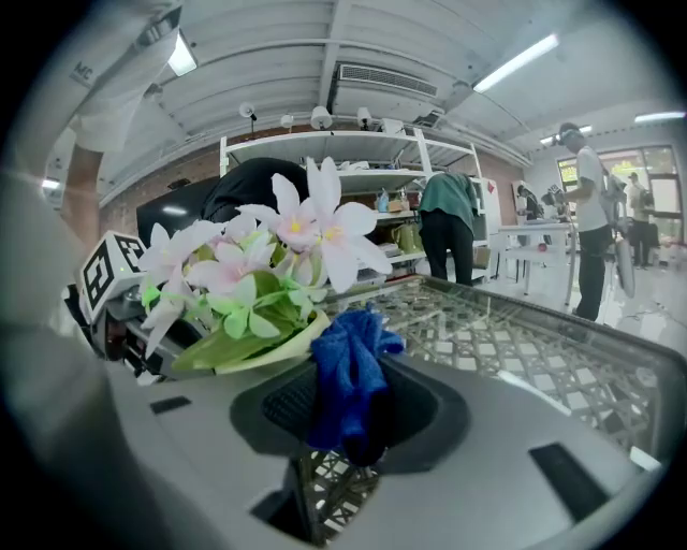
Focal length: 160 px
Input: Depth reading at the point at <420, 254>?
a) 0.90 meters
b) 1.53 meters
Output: b
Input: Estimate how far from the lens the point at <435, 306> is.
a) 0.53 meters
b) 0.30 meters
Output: b
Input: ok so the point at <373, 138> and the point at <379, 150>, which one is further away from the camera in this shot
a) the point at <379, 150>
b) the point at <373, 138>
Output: a
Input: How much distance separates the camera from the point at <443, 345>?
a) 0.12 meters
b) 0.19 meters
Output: b
